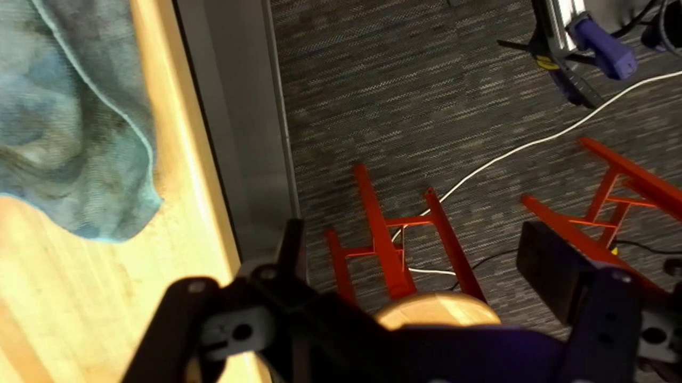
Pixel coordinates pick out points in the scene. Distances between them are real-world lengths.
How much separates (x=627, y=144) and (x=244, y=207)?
145.3cm

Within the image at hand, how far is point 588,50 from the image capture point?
48.1cm

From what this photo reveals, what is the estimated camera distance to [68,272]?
0.314 meters

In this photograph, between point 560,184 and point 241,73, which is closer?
point 241,73

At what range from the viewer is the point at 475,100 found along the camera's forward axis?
4.399ft

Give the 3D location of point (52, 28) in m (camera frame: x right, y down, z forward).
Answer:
(-0.147, -0.083, 0.198)

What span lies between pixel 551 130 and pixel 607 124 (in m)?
0.213

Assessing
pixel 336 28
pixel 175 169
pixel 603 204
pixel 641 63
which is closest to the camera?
pixel 175 169

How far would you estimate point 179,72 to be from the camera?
0.267 metres

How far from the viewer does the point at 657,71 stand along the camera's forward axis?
135.6 cm

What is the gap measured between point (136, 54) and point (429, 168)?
1.283m

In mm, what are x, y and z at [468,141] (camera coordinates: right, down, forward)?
(455, -179, 1406)

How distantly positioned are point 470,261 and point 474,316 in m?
0.869

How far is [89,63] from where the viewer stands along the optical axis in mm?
219

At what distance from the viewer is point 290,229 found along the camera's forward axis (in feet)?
0.471

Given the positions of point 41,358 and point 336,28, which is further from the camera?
point 336,28

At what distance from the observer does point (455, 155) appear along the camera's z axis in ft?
4.677

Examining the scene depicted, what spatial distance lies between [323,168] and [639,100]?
45.56 inches

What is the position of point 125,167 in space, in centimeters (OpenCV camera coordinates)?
(-15.2, -1.7, 27.6)

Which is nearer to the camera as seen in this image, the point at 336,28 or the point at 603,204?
the point at 336,28

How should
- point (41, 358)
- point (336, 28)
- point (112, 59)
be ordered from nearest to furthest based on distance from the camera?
point (112, 59) → point (41, 358) → point (336, 28)

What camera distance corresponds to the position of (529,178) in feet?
4.904

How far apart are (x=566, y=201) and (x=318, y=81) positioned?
1087mm
